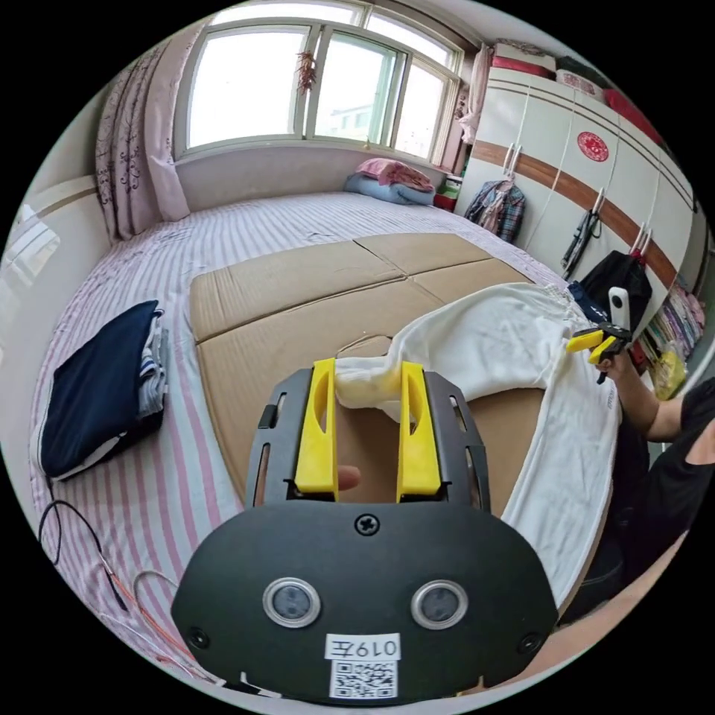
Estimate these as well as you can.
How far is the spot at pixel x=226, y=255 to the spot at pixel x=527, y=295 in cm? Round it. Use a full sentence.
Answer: The spot at pixel x=226, y=255 and the spot at pixel x=527, y=295 sit about 102 cm from each other.
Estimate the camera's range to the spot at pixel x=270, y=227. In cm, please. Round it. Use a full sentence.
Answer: From the viewpoint of this photo, the spot at pixel x=270, y=227 is 70 cm away.
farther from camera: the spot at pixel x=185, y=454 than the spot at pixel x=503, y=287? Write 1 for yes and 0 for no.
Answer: 0
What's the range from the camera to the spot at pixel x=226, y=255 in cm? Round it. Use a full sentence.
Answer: In camera coordinates, the spot at pixel x=226, y=255 has a depth of 52 cm.
